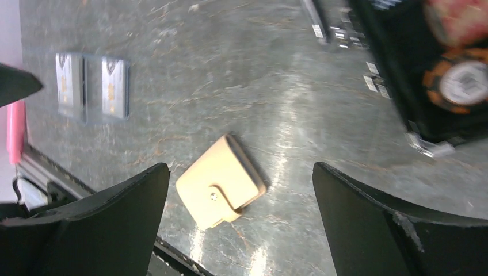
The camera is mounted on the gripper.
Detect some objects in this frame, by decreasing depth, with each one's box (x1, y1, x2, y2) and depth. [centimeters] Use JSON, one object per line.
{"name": "pink cylindrical object", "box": [6, 101, 26, 164], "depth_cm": 61.9}
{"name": "clear plastic case", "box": [24, 51, 129, 124], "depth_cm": 44.4}
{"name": "beige leather wallet", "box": [176, 135, 266, 230], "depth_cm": 28.2}
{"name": "black tool case", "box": [348, 0, 488, 156], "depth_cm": 17.2}
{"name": "orange round object", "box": [422, 49, 488, 114], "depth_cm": 15.6}
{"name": "orange round object", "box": [424, 0, 488, 47], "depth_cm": 14.1}

